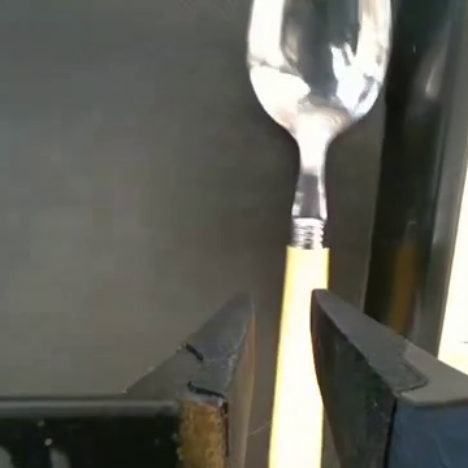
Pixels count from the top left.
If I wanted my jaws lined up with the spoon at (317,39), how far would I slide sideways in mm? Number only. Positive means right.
11
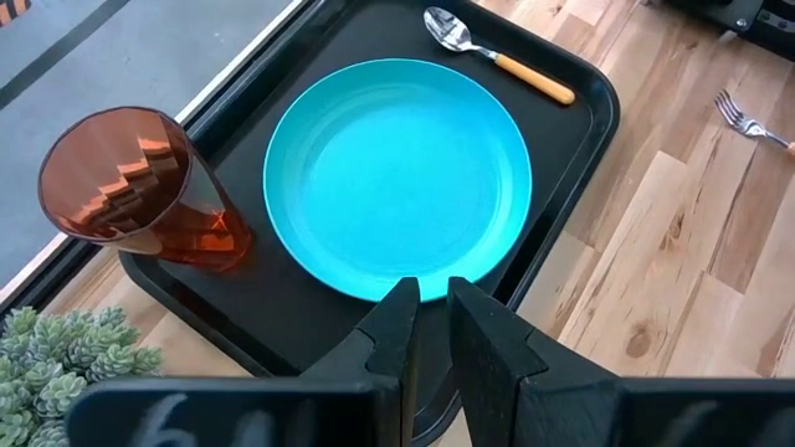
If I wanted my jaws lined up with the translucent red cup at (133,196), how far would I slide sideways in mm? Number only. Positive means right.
-207
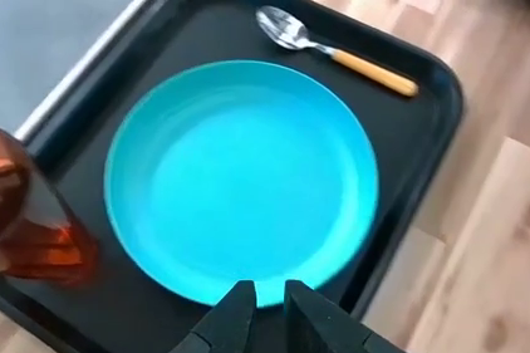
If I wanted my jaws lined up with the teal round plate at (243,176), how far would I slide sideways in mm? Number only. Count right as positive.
-5
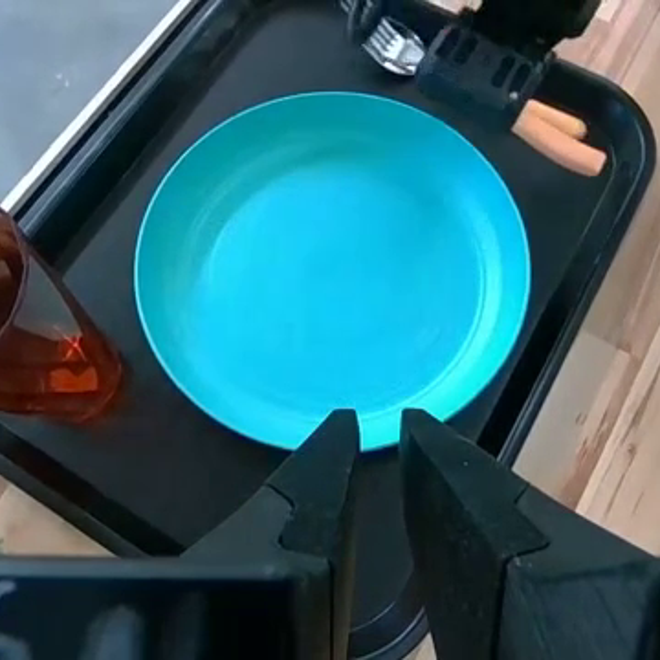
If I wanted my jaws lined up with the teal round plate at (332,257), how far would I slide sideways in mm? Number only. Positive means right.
-10
